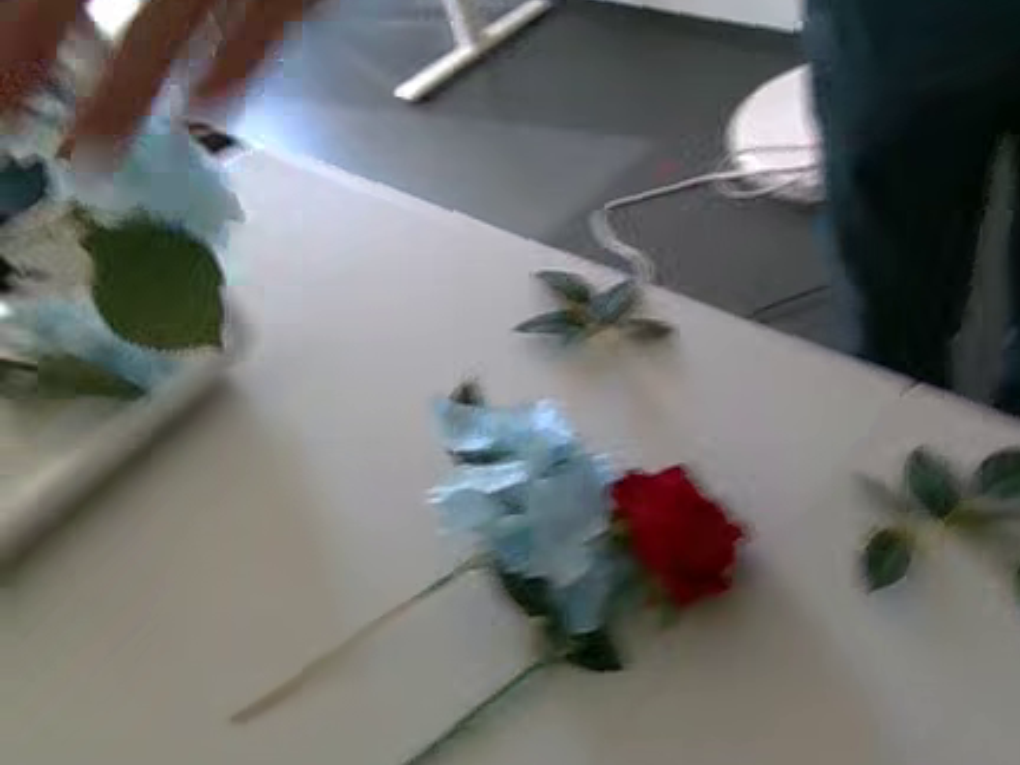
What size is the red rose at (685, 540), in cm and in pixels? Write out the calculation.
Physical size ≈ 9.0 cm
Edges: (629, 472), (725, 588)
Size in pixels = √((725 − 629)² + (588 − 472)²) = 151 px
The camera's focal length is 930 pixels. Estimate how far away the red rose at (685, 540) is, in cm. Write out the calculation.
Distance from the camera = focal length × physical size / size in pixels = 930 × 9.0 / 151 = 55.4 cm
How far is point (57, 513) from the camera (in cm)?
76.8
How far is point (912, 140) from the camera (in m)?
0.87
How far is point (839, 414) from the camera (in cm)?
62.9
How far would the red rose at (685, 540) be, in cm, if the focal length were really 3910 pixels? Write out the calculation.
Distance from the camera = focal length × physical size / size in pixels = 3910 × 9.0 / 151 = 233.0 cm
